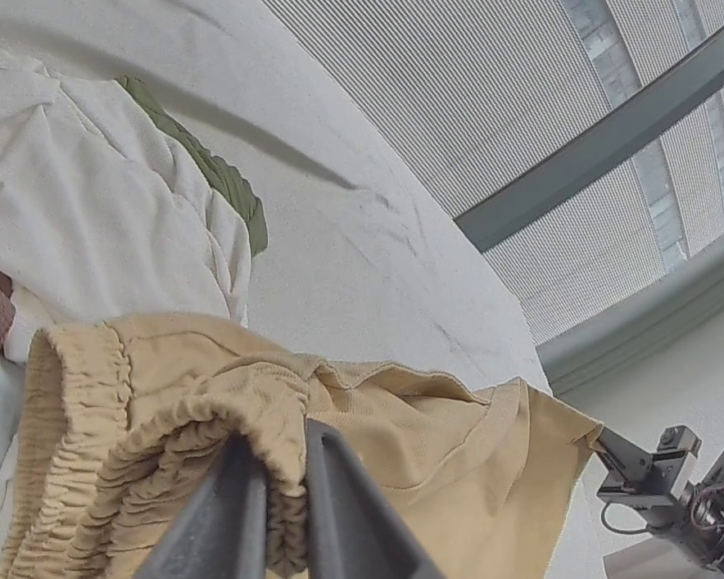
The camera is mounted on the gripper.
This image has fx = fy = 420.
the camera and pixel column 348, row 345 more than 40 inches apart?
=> no
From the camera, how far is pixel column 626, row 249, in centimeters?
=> 183.2 centimeters.
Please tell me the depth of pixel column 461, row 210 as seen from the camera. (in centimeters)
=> About 157.4 centimeters.
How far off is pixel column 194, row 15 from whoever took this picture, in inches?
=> It's roughly 18.1 inches from the lens.
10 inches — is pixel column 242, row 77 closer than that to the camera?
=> no
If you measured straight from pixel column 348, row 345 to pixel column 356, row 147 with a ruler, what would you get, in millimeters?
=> My estimate is 474 millimeters.
